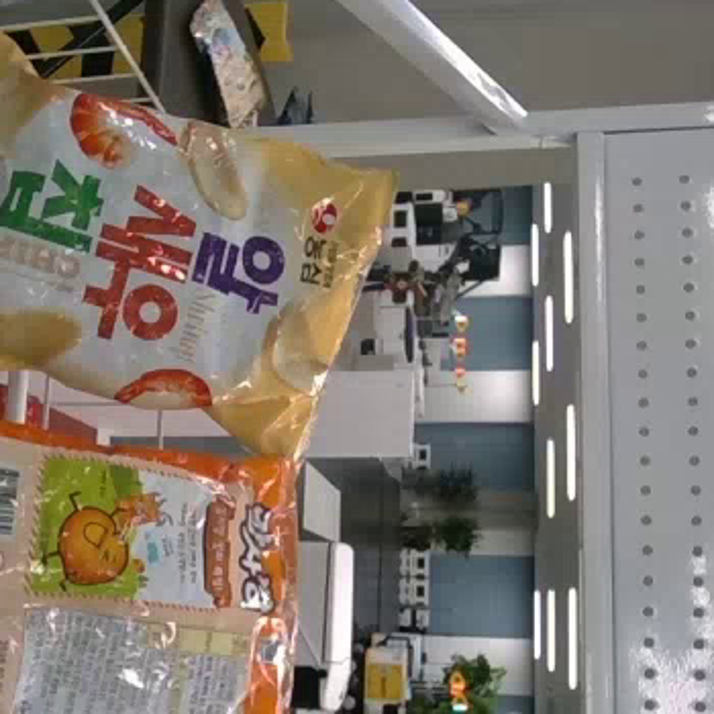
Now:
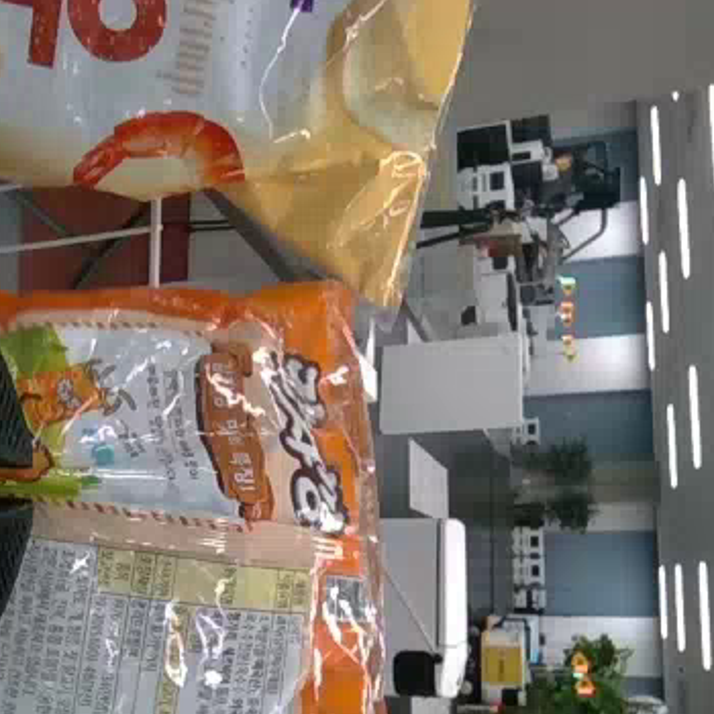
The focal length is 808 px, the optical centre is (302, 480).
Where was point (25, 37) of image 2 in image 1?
[97, 322]
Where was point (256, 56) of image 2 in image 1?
[225, 338]
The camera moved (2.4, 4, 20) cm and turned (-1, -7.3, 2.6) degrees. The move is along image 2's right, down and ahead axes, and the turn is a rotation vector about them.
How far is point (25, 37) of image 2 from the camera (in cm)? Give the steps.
Same point in image 1: (97, 322)
Lens distortion: too large to triangulate
Estimated depth ≈ 22.3 cm
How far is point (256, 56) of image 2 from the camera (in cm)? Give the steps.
Same point in image 1: (225, 338)
Lens distortion: small
Without the rotation = (225, 338) rotated by (1, 7.3, -2.6) degrees = (321, 325)
Shift in y = 325 − 56 = 269 px
Pixels from centre = 325 − 480 = -155 px
Depth = (focal length × move down − pixels from centre × move ahead) ÷ shift = (808 × 4 − (-155) × 20) ÷ 269 = (3232 − (-3100)) ÷ 269 = 6332 ÷ 269 = 23.5 cm
